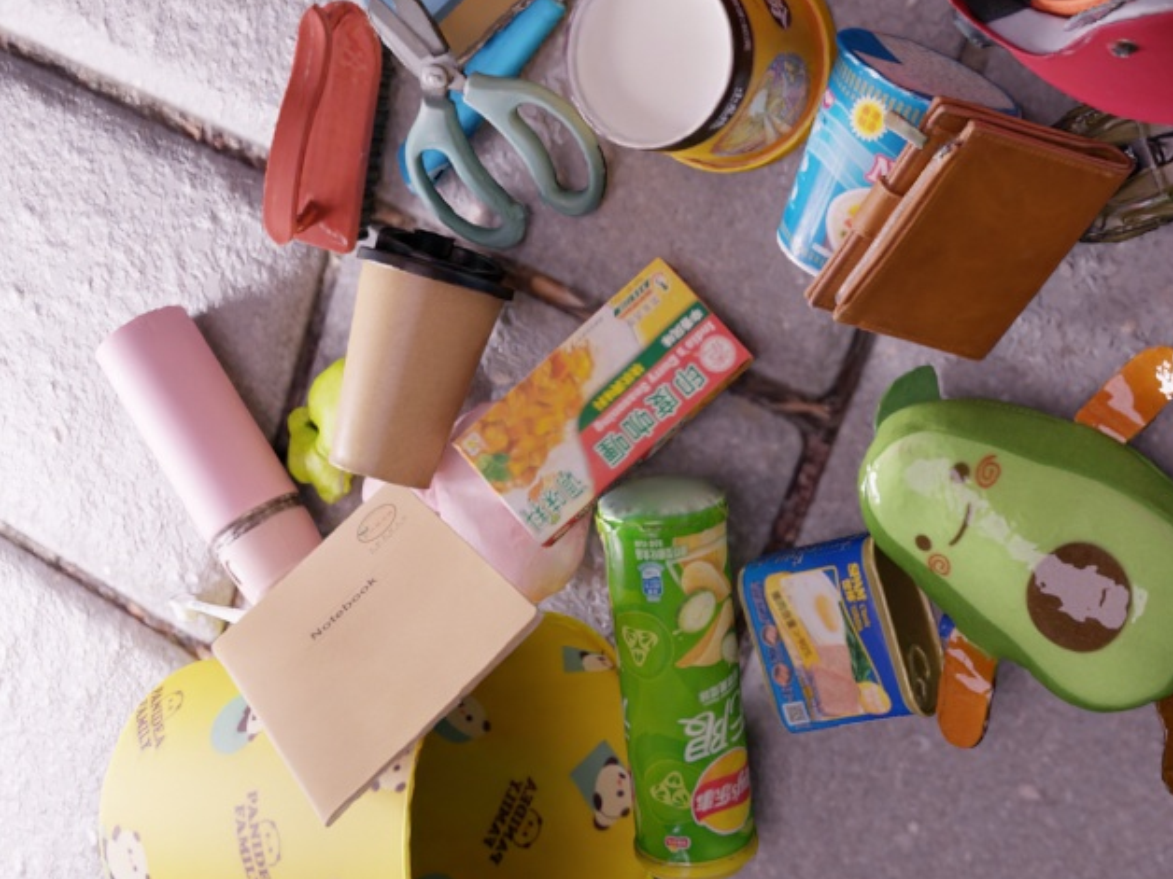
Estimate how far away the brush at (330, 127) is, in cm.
101.1
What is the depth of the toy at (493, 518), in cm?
101.1
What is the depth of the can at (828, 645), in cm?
91.7
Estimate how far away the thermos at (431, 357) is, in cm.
98.1
